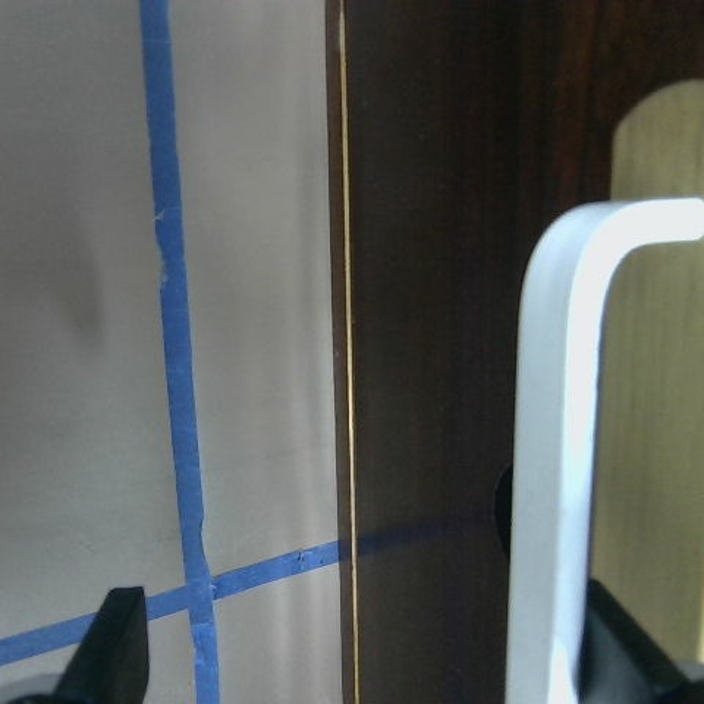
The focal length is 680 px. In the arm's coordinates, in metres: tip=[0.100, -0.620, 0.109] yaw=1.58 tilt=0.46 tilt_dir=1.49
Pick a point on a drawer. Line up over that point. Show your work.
Drawer: at (446, 294)
Where the gripper would land: (200, 465)
Gap right in the image ≈ 0.054 m
Gap up in the image ≈ 0.068 m
Image right, in the arm's axes = (cos(yaw), sin(yaw)) = (cos(1.58), sin(1.58)) = (-0.009, 1.000)
Image up, in the arm's axes = (-sin(yaw), cos(yaw)) = (-1.000, -0.009)
Move = gap right · image right + gap up · image up = 0.054 · (-0.009, 1.000) + 0.068 · (-1.000, -0.009) = (-0.068, 0.053) m
Goal = tip + move = (0.100, -0.620) + (-0.068, 0.053) = (0.032, -0.567) m
Distance to move = √((-0.068)² + 0.053²) = 0.086 m
Already lined up (within 0.02 m)? 0.086 ≥ 0.02, so no
